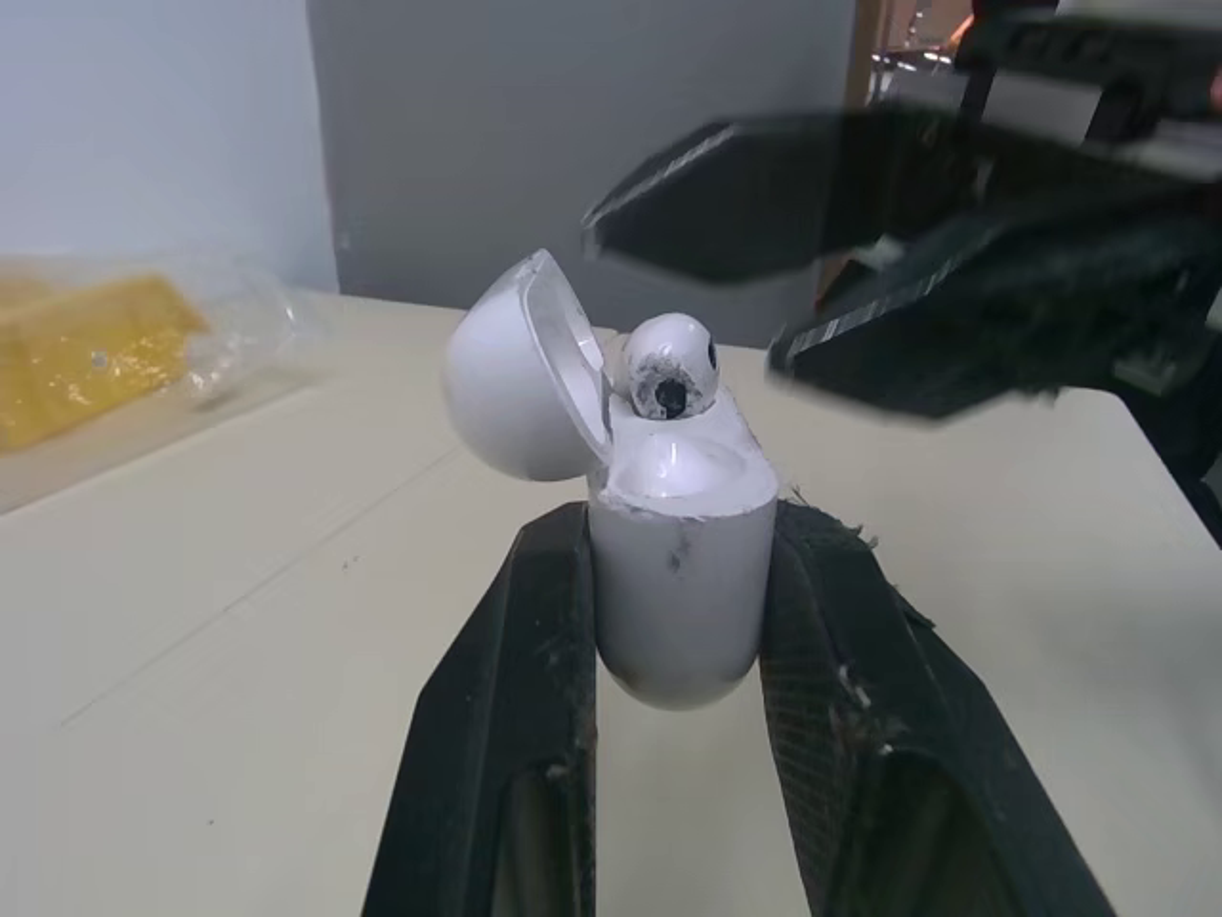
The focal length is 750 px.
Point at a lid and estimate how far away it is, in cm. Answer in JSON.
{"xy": [527, 386], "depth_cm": 7.7}
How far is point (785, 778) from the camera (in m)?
0.075
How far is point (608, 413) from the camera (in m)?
0.084
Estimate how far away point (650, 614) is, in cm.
7.7
